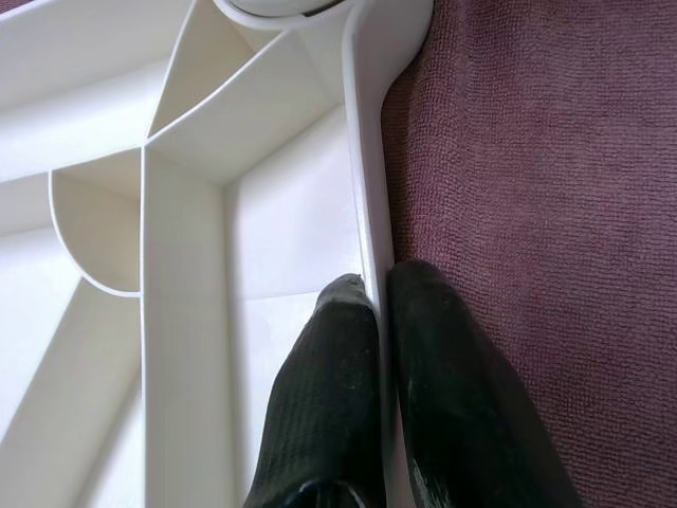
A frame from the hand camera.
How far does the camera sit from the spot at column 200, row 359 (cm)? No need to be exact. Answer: 13
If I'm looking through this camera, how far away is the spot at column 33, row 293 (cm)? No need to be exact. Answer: 17
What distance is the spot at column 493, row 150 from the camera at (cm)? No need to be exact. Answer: 11
